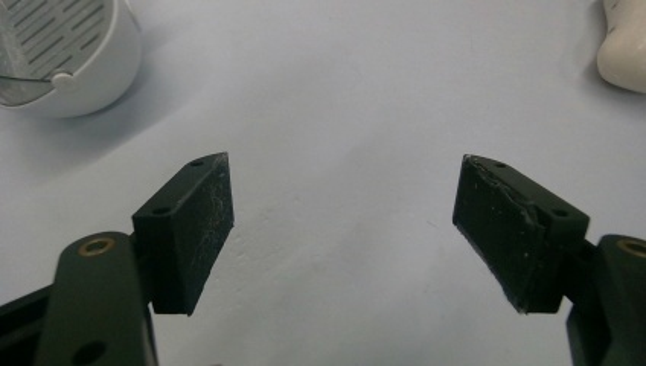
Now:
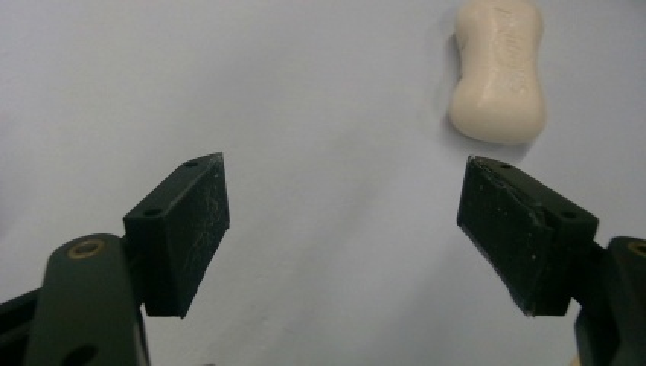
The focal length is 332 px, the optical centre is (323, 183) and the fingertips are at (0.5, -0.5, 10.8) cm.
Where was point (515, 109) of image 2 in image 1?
out of view
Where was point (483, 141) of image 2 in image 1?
[633, 90]
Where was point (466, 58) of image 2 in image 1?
[618, 14]
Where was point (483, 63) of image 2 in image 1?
[639, 12]
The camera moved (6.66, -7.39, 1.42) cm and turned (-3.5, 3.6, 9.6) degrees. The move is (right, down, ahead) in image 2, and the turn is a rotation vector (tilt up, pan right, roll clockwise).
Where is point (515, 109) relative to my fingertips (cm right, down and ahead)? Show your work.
In image 1: out of view, so can't triangulate
Estimated depth ≈ 17.0 cm
Right of the camera ≈ 10.0 cm
Down from the camera ≈ -3.8 cm
From the fingertips = (right, down, depth) − fingertips = (10.0, -3.8, 17.0) − (0.5, -0.5, 10.8) = (9.5, -3.3, 6.2) cm
Is that point where the fingertips would close? no
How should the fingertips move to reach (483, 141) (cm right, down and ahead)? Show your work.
In image 1: (633, 90)
Lens distortion: small
Corrected for the turn = (633, 90) rotated by (3.5, -3.6, -9.6) degrees = (582, 26)
Shift in y = 26 − 141 = -115 px
Pixels from centre = 26 − 183 = -157 px
Depth = (focal length × move down − pixels from centre × move ahead) / shift = (332 × (-7.39) − (-157) × 1.42) / (-115) = (-2453.48 − (-222.94)) / (-115) = -2230.54 / (-115) = 19.4 cm
Right of the camera = (x − centre x) × depth / focal length = (483 − 323) × 19.4 / 332 = 9.3 cm
Down from the camera = (y − centre y) × depth / focal length = (141 − 183) × 19.4 / 332 = -2.5 cm
From the fingertips = (right, down, depth) − fingertips = (9.3, -2.5, 19.4) − (0.5, -0.5, 10.8) = (8.8, -2.0, 8.6) cm
Is that point where the fingertips would close? no
